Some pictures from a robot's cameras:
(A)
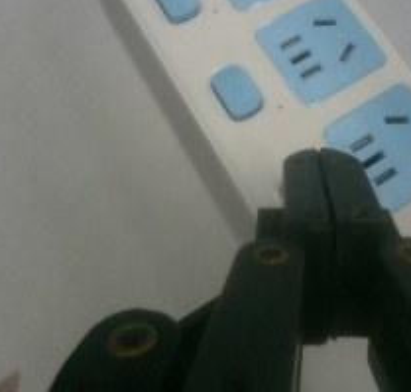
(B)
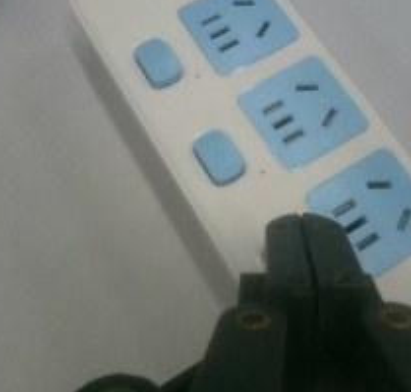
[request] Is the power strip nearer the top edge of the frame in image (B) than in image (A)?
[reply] no
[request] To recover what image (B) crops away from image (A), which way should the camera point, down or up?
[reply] down
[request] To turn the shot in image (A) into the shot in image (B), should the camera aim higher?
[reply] yes
